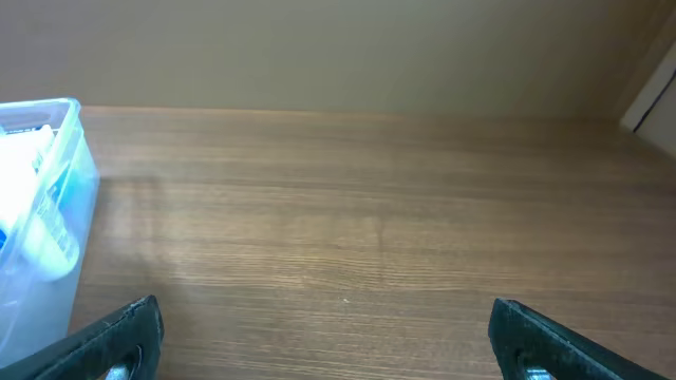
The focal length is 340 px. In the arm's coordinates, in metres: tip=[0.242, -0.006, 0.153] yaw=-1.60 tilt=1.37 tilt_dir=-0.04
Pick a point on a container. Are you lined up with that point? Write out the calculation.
Container: at (50, 185)
Spot straight below the gripper: below the picture
Offset right in the picture ~ -0.222 m
Offset up in the picture ~ 0.159 m
Picture right, in the arm's axes = (cos(yaw), sin(yaw)) = (cos(-1.60), sin(-1.60)) = (-0.029, -1.000)
Picture up, in the arm's axes = (-sin(yaw), cos(yaw)) = (1.000, -0.029)
Move = offset right * picture right + offset up * picture up = -0.222 * (-0.029, -1.000) + 0.159 * (1.000, -0.029) = (0.165, 0.217) m
New position = tip + move = (0.242, -0.006) + (0.165, 0.217) = (0.407, 0.211) m
Distance to move = sqrt(0.165**2 + 0.217**2) = 0.273 m
Lined up (within 0.02 m)? 0.273 >= 0.02, so no
